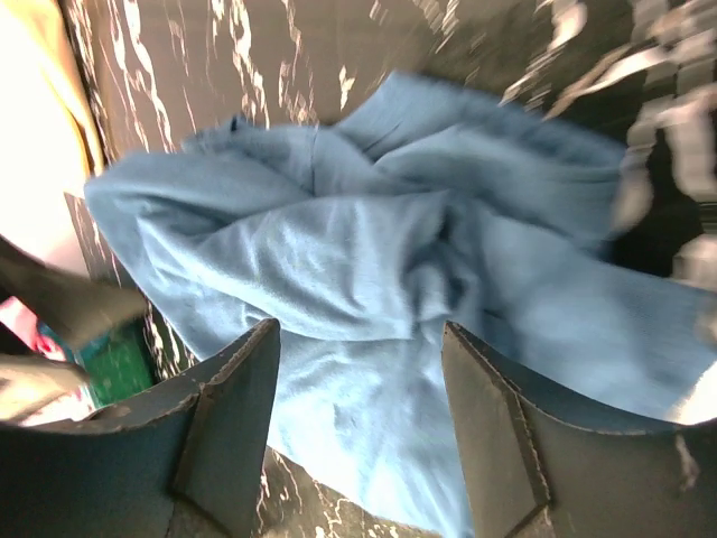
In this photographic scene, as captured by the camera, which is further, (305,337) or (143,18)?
(143,18)

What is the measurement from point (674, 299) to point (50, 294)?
14.04 inches

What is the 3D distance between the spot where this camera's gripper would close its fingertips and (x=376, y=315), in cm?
2.7

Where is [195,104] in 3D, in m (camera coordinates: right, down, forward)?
(-0.116, -0.117, 0.302)

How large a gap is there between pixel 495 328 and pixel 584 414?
0.099m

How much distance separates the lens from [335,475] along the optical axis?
0.768 ft

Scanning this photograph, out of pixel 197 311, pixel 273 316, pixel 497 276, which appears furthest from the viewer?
pixel 197 311

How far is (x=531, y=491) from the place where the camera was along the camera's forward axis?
70 millimetres

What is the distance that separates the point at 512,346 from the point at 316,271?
8.2cm

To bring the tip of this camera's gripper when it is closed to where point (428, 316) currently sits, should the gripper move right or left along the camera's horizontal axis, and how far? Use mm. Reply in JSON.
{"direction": "right", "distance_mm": 27}

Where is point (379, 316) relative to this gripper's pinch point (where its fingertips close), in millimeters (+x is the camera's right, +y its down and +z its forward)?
(8, -2, 26)

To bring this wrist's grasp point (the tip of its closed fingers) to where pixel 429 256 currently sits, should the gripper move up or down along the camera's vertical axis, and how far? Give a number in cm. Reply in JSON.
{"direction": "up", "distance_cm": 2.6}

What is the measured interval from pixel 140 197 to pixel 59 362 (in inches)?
3.87

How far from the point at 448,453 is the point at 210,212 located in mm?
158

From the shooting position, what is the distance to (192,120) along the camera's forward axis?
31.3cm

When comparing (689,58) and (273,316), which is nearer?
(689,58)

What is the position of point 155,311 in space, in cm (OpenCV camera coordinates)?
(-24.6, 4.4, 51.7)

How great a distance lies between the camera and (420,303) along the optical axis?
167 mm

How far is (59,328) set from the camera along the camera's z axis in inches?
12.30

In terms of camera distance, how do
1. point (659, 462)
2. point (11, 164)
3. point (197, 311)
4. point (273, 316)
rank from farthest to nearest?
point (11, 164), point (197, 311), point (273, 316), point (659, 462)

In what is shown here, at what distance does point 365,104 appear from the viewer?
193 mm

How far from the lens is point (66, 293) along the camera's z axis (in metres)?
0.303

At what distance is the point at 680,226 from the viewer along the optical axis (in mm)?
132

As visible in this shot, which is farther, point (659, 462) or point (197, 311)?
point (197, 311)

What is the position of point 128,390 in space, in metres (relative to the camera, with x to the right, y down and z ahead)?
(-0.324, 0.161, 0.601)

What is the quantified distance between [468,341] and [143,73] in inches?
13.56

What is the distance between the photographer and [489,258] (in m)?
0.164
